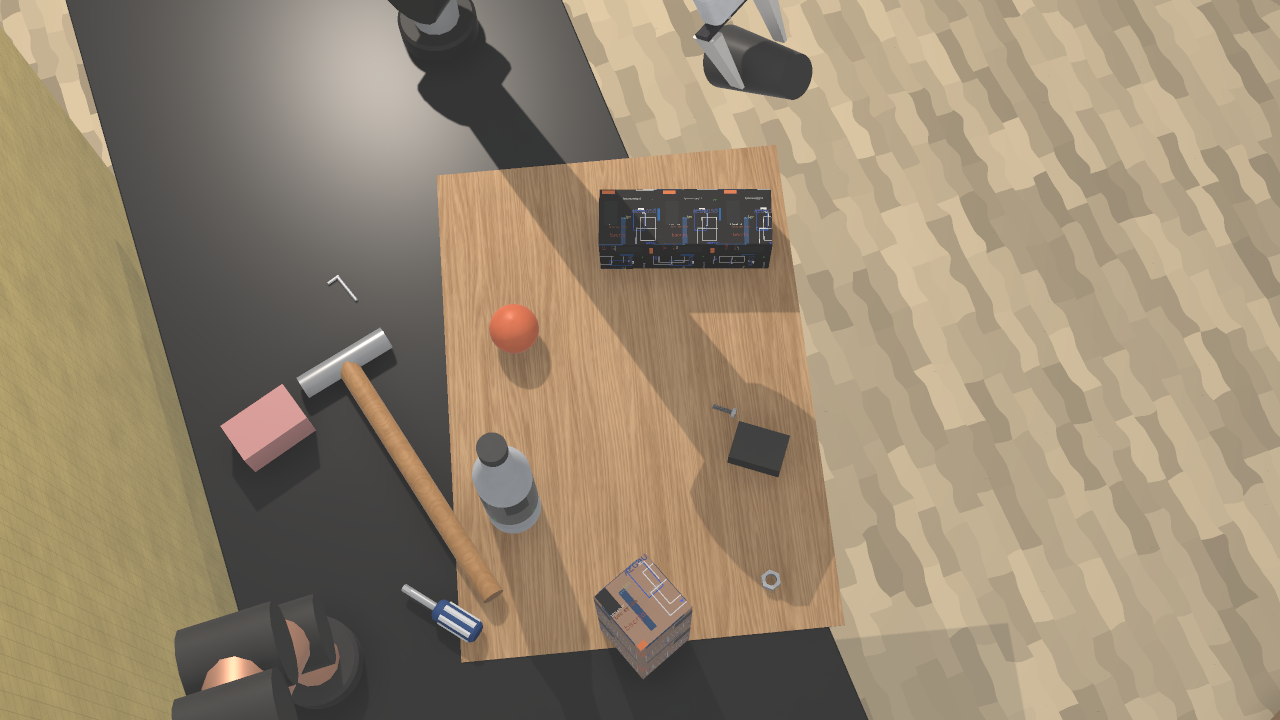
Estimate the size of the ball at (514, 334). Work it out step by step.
Actual size ≈ 5.5 cm
Edges: (514, 304), (514, 353)
Apparent size = 353 − 304 = 49 px
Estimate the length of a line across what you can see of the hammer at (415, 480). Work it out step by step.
Actual size ≈ 33.4 cm
Edges: (339, 353), (488, 601)
Apparent size = √((488 − 339)² + (601 − 353)²) = 289 px
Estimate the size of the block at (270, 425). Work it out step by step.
Actual size ≈ 8.1 cm
Edges: (236, 449), (298, 407)
Apparent size = √((298 − 236)² + (449 − 407)²) = 75 px
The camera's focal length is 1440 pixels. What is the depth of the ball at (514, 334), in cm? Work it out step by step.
Depth = focal length × actual size / apparent size = 1440 × 5.5 / 49 = 161.6 cm
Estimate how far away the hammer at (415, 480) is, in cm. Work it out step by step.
Depth = focal length × actual size / apparent size = 1440 × 33.4 / 289 = 166.4 cm
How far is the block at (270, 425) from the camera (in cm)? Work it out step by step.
Depth = focal length × actual size / apparent size = 1440 × 8.1 / 75 = 155.5 cm
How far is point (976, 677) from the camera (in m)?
2.215
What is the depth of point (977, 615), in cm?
224.8
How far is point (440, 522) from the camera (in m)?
1.569
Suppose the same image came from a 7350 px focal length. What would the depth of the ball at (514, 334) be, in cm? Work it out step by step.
Depth = focal length × actual size / apparent size = 7350 × 5.5 / 49 = 825.0 cm
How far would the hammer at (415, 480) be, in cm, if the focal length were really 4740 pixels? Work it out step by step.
Depth = focal length × actual size / apparent size = 4740 × 33.4 / 289 = 547.8 cm
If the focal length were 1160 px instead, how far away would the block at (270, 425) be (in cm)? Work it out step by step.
Depth = focal length × actual size / apparent size = 1160 × 8.1 / 75 = 125.3 cm
